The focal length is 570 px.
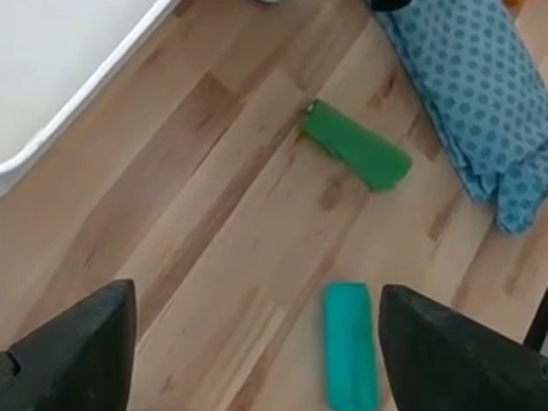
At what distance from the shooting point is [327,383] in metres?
0.465

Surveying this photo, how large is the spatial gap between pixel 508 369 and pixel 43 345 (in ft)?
0.200

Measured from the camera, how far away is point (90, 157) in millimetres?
415

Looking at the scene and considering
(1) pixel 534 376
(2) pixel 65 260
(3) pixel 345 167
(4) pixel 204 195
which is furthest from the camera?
(3) pixel 345 167

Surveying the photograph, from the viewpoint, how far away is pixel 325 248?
498 mm

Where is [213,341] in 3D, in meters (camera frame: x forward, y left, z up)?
(0.437, 0.048, -0.105)

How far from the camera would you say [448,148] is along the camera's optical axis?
1.885 ft

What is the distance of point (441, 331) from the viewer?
0.088 m

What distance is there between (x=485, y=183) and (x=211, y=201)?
28.0cm

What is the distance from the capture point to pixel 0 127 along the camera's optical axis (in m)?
0.385

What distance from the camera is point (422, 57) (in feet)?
1.812

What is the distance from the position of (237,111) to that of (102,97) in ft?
0.374

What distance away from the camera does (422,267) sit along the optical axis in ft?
1.781

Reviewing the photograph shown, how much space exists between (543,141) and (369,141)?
18.5cm

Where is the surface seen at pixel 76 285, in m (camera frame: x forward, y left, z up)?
(0.395, 0.142, -0.057)

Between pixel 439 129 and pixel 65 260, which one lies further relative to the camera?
pixel 439 129

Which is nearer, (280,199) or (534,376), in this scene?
(534,376)

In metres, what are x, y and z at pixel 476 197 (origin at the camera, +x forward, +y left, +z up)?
(0.580, -0.197, 0.007)

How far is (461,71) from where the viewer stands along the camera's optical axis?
0.558 metres

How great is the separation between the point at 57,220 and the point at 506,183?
16.24 inches

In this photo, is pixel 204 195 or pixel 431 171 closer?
pixel 204 195

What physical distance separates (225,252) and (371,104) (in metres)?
0.207

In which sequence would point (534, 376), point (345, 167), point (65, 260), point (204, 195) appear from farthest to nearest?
point (345, 167) > point (204, 195) > point (65, 260) > point (534, 376)
